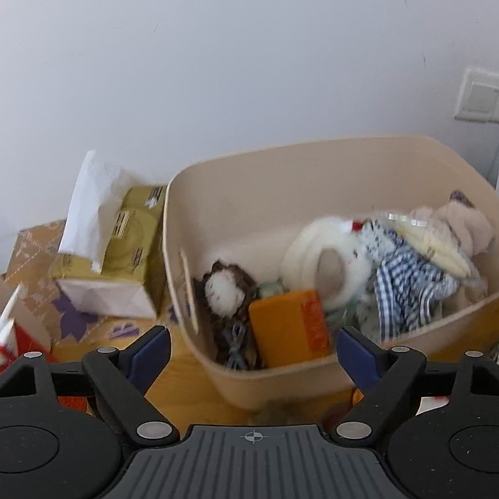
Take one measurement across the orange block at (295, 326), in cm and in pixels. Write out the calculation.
True span ≈ 5.0 cm
Opposite edges: (255, 337), (325, 319)
Apparent span = √((325 - 255)² + (337 - 319)²) = 72 px
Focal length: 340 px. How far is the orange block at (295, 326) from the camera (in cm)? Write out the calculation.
Distance = focal length × true span / apparent span = 340 × 5.0 / 72 = 23.6 cm
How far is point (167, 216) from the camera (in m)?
0.221
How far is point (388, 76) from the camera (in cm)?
33.4
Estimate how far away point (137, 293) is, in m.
0.258
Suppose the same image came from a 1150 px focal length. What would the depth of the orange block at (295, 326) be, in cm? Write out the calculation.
Distance = focal length × true span / apparent span = 1150 × 5.0 / 72 = 79.9 cm
